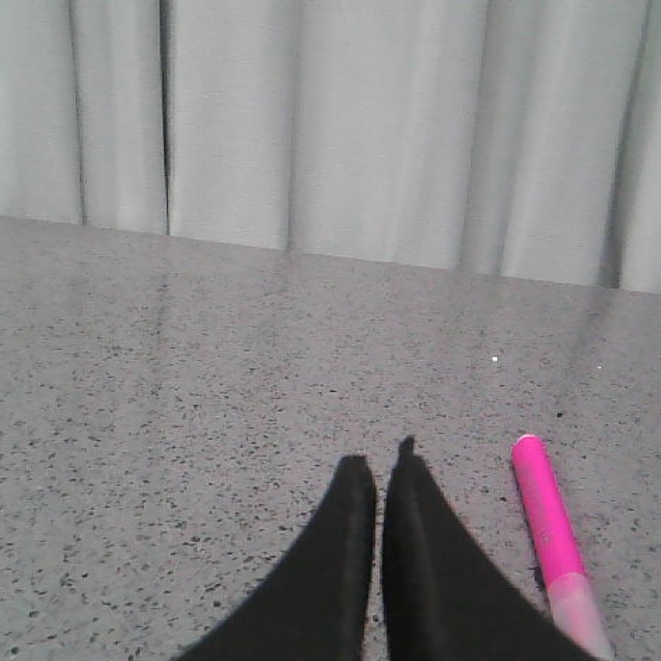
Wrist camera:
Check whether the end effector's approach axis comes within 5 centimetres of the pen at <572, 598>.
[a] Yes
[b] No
[b]
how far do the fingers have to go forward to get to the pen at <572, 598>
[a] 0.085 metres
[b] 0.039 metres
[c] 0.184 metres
[a]
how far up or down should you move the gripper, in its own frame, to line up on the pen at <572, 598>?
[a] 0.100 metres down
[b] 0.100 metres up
[a]
